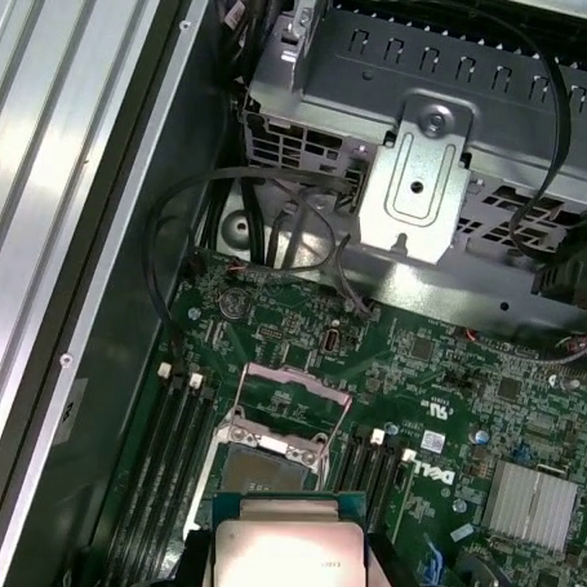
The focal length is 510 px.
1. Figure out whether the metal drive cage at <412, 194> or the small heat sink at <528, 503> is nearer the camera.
the metal drive cage
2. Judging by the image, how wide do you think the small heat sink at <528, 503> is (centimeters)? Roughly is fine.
~5 centimeters
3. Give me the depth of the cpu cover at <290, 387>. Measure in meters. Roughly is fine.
~0.33 meters
